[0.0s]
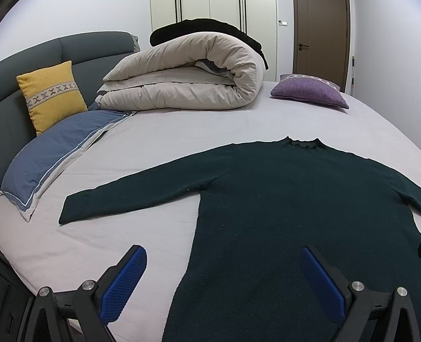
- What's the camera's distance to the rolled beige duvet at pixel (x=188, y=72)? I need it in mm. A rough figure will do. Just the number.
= 773
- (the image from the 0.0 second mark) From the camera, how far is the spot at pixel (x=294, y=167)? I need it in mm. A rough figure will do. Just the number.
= 385
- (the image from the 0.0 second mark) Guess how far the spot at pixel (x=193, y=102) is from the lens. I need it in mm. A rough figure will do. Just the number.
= 757
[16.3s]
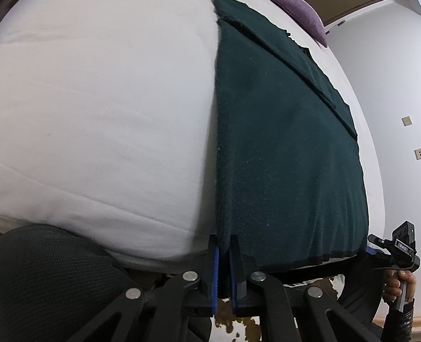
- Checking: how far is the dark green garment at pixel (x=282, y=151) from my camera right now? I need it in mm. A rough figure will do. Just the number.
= 187
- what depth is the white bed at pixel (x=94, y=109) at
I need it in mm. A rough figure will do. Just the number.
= 99
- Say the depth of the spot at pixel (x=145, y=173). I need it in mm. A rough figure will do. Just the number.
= 110
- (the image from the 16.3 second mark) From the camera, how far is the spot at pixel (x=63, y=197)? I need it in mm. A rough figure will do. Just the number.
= 85
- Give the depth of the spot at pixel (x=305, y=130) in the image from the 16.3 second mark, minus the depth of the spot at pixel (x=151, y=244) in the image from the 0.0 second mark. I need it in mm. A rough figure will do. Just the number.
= -35
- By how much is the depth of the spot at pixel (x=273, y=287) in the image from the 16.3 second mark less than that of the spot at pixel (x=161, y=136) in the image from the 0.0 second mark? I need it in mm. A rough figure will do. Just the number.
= 539
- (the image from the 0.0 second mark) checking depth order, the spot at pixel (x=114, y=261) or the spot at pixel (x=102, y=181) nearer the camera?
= spot at pixel (x=114, y=261)
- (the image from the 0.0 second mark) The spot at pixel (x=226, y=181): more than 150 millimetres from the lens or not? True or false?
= true
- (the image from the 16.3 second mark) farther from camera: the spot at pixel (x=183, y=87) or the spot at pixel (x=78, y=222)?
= spot at pixel (x=183, y=87)
